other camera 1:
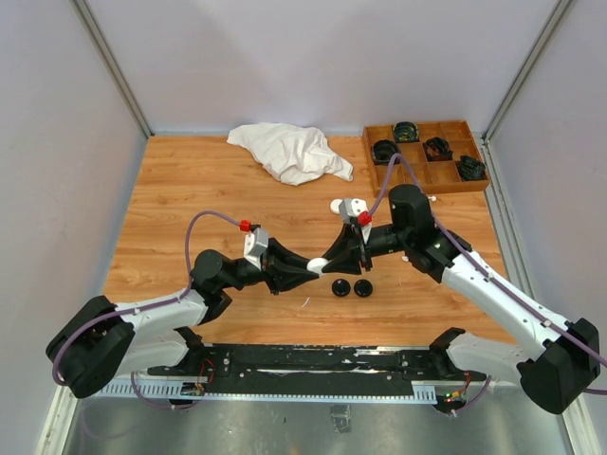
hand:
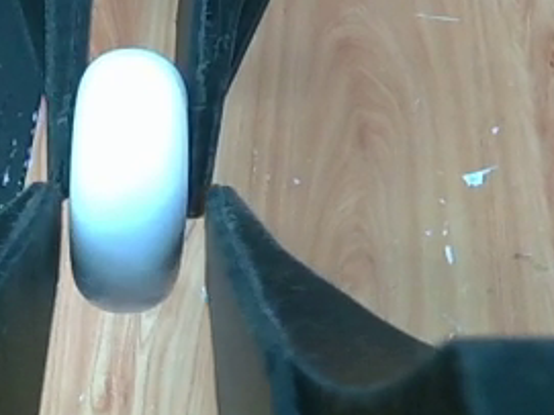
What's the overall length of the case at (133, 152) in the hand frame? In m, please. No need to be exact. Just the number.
0.05
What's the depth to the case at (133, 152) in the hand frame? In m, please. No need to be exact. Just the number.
0.13
